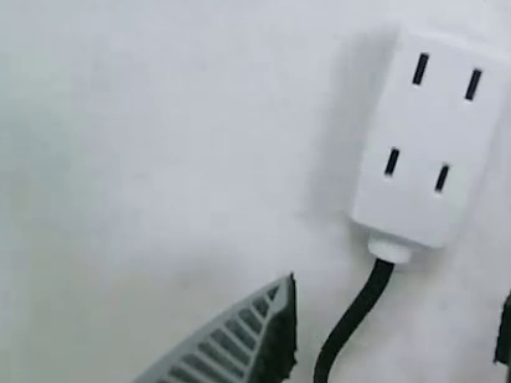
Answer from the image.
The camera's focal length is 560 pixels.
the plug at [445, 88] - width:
1.1 inches.
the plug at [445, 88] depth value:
5.0 inches.
